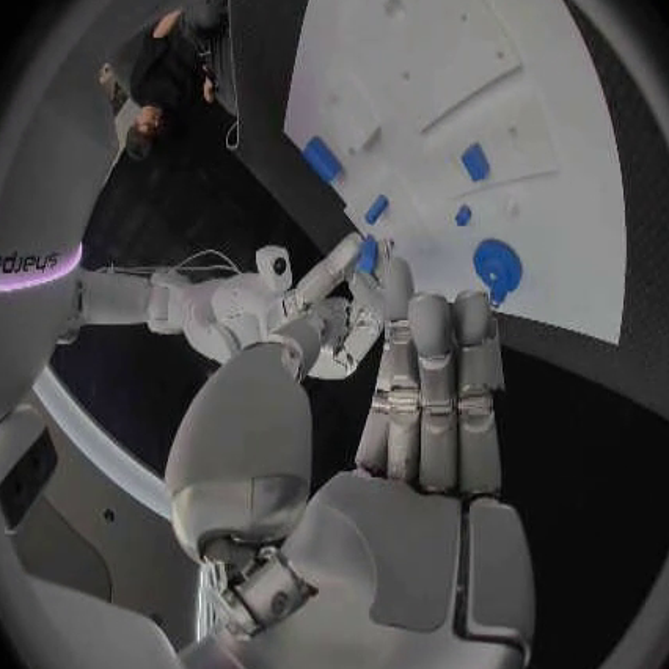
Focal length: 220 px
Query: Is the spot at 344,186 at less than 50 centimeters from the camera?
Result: Yep
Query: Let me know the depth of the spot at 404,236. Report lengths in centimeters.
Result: 30.7 centimeters
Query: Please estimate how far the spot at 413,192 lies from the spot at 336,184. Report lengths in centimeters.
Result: 16.8 centimeters
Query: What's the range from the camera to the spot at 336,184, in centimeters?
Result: 35.0 centimeters
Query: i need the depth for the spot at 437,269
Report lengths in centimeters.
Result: 31.0 centimeters
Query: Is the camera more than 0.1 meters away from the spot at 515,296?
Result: Yep
